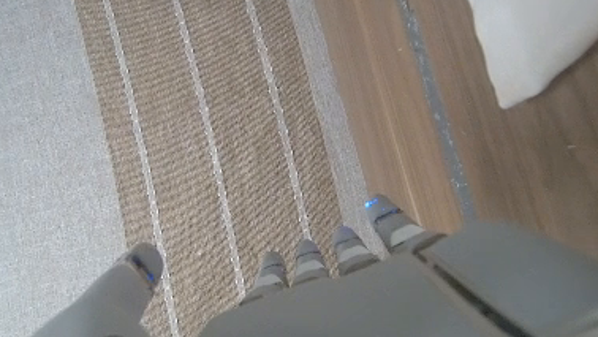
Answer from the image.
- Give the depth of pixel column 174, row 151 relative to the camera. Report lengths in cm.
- about 51.2 cm
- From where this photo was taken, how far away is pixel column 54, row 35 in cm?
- about 53.2 cm
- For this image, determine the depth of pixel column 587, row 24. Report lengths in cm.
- about 13.8 cm
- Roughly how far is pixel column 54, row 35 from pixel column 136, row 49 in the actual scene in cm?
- about 14.8 cm
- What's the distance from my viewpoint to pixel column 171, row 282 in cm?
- about 48.7 cm
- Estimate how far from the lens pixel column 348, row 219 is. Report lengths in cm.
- about 50.6 cm
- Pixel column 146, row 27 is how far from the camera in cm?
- about 53.6 cm
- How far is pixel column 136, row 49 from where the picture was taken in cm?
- about 53.2 cm
